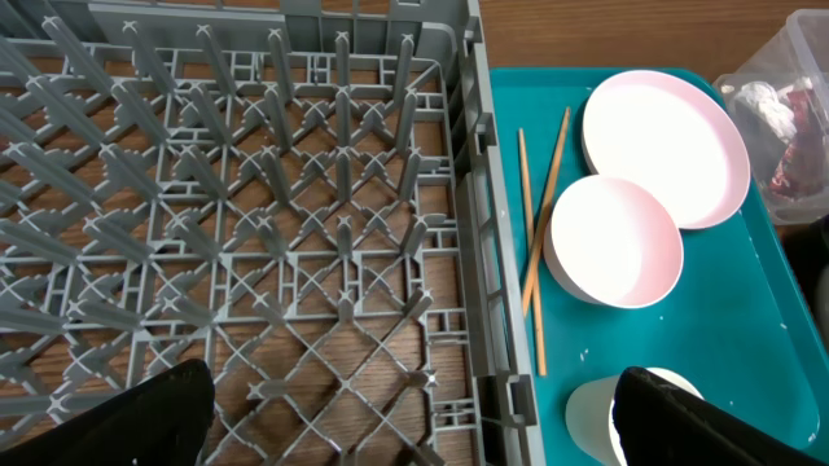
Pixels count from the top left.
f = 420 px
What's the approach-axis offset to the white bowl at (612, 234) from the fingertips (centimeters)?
28.2 centimeters
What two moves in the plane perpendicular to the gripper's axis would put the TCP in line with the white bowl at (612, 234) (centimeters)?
18.3 centimeters to the right, 10.1 centimeters down
